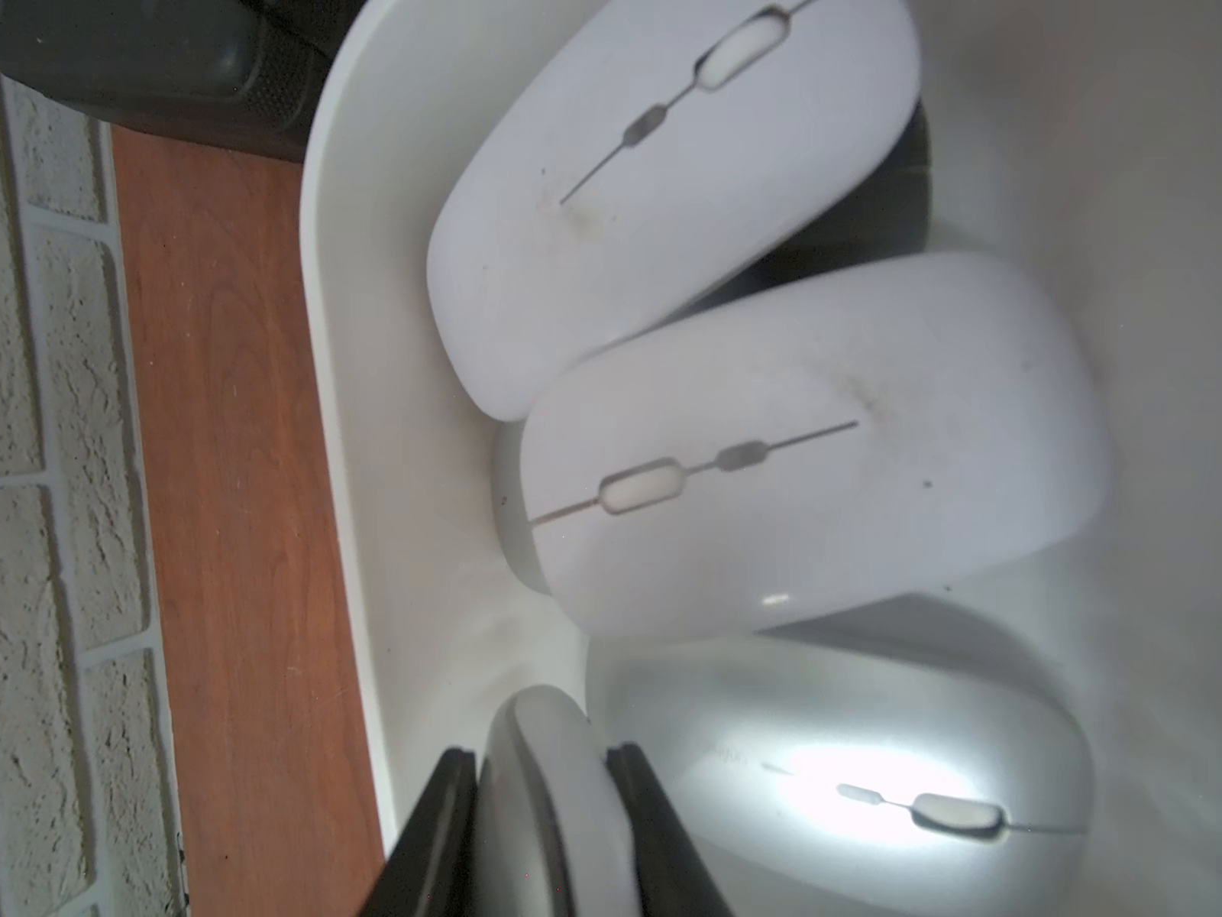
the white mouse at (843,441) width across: 5.7 centimeters
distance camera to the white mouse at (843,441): 9.0 centimeters
